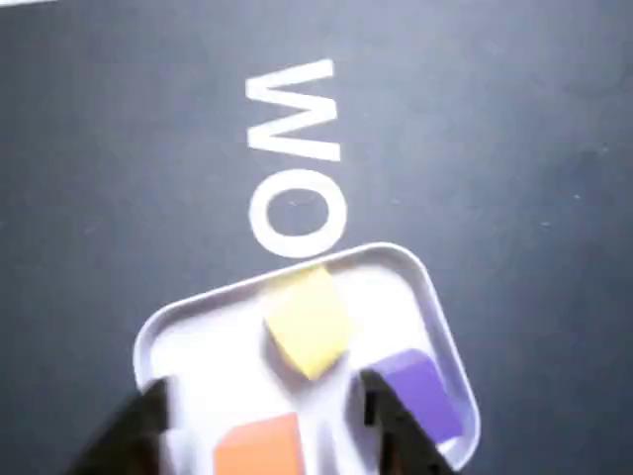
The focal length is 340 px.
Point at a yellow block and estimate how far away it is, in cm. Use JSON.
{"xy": [309, 322], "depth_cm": 11.8}
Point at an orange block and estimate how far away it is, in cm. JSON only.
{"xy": [258, 447], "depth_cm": 10.1}
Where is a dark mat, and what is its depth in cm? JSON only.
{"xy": [515, 148], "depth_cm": 15.9}
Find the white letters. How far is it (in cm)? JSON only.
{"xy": [295, 145], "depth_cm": 15.2}
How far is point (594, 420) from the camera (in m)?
0.139
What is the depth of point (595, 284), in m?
0.150
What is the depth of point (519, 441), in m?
0.135
